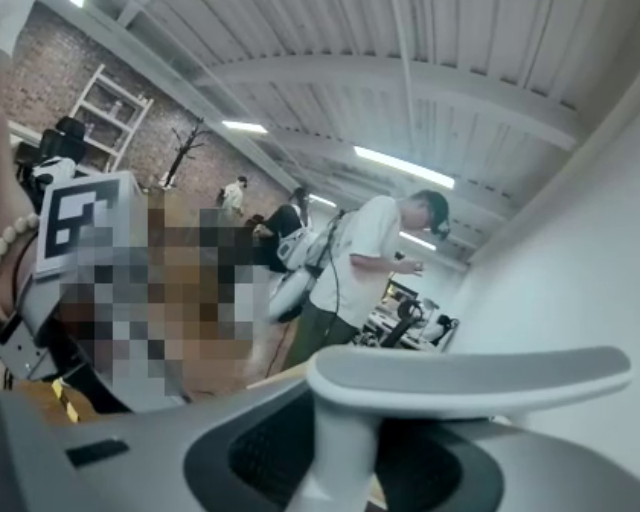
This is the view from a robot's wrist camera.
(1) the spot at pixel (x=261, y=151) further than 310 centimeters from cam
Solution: Yes
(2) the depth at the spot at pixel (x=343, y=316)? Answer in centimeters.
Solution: 108.8 centimeters
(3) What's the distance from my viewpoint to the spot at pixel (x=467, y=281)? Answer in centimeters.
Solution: 413.8 centimeters
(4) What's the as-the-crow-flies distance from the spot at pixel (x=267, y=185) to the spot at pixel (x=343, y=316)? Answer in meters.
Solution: 5.605 meters
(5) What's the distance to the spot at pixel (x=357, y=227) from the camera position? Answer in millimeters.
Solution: 1068 millimeters
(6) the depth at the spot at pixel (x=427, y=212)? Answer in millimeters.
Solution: 1129 millimeters
